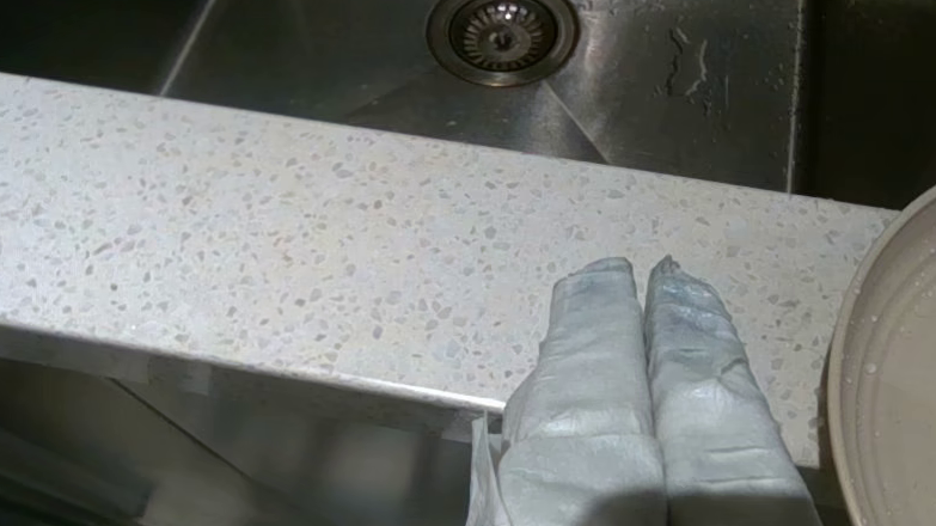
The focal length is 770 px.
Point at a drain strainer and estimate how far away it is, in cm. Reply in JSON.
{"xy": [502, 26], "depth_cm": 61.3}
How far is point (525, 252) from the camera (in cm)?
26.9
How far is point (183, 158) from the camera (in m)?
0.28
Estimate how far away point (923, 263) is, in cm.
27.1
